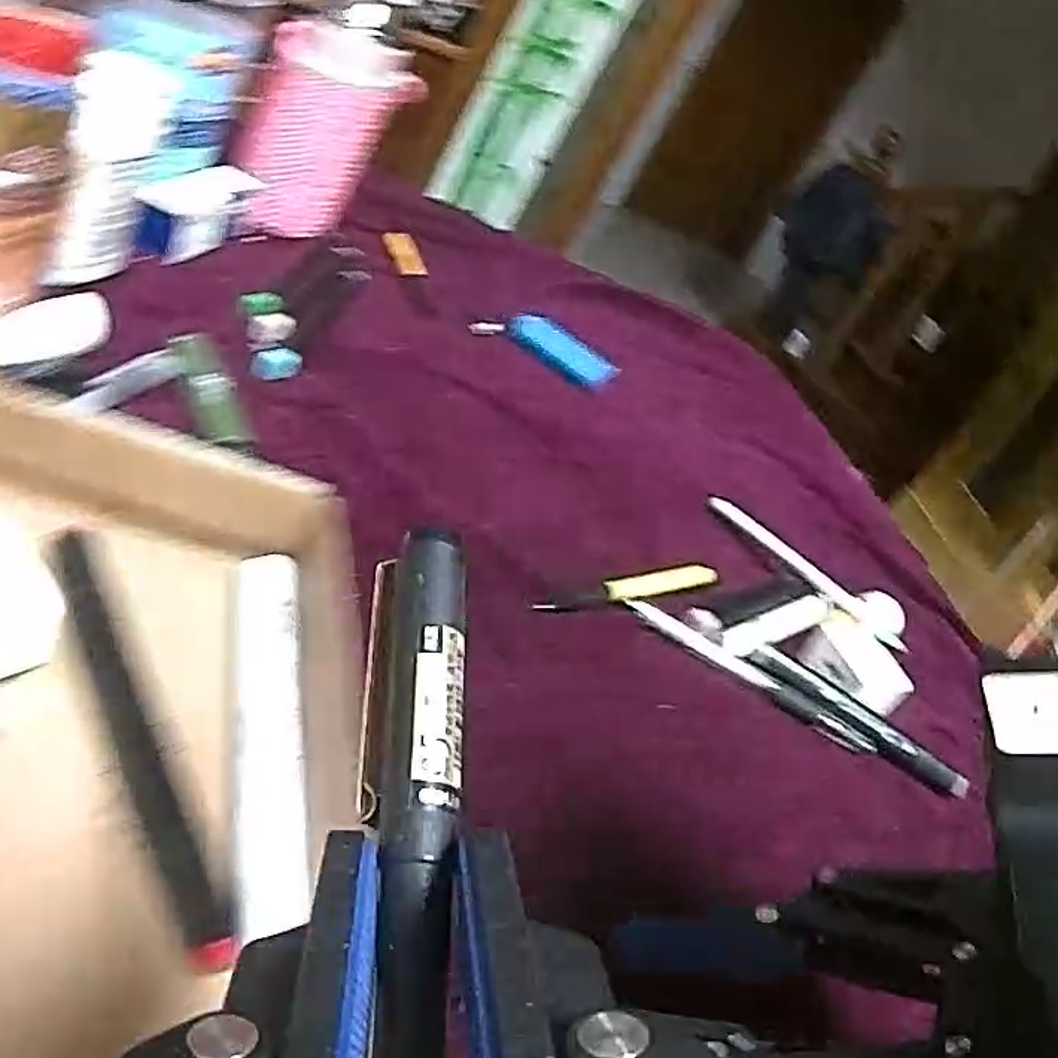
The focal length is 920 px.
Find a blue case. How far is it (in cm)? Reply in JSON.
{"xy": [534, 330], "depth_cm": 59.5}
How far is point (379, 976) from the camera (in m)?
0.111
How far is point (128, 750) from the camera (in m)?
0.235
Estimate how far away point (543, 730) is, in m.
0.335
